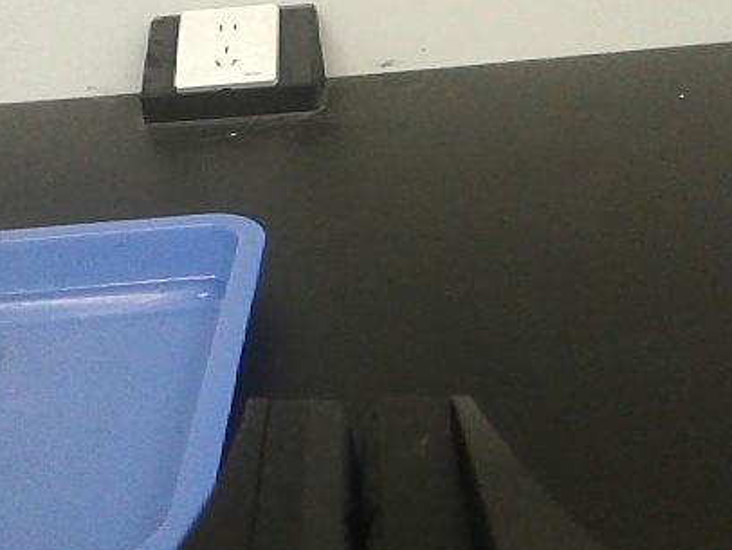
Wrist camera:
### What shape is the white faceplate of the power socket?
Square

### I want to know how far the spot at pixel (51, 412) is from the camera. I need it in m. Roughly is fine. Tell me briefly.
The spot at pixel (51, 412) sits 0.40 m from the camera.

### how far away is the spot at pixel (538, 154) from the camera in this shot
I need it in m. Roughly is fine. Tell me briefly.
From the lens, the spot at pixel (538, 154) is about 0.60 m away.

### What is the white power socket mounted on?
A black box

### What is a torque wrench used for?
It is used to tighten a bolt or nut to a set torque.

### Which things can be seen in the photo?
Blue tray, power socket, black surface, gripper fingers

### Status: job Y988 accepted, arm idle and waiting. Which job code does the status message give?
The status message gives job code Y988.

